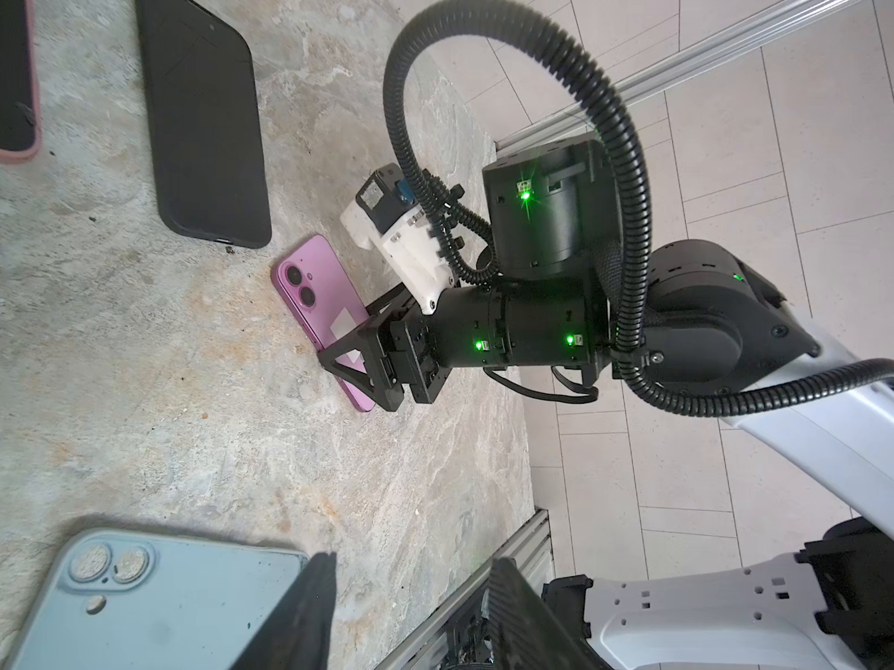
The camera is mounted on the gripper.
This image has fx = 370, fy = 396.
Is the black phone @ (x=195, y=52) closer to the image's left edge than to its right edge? yes
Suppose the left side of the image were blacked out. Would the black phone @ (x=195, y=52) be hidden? yes
